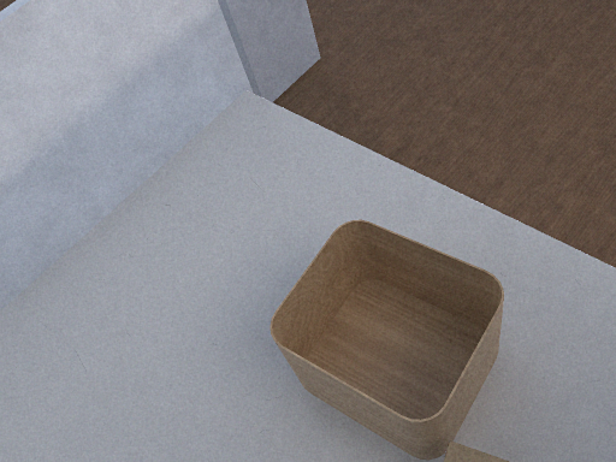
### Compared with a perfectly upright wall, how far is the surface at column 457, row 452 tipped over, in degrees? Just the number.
90

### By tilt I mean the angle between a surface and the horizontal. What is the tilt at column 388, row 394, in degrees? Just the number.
0

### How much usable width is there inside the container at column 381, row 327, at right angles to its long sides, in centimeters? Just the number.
16.6

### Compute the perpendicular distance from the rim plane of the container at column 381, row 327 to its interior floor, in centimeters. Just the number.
13.0

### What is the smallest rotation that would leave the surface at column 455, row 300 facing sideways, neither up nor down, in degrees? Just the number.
0

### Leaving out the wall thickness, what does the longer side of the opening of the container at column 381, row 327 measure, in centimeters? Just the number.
19.0

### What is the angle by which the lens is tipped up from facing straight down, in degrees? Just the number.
37

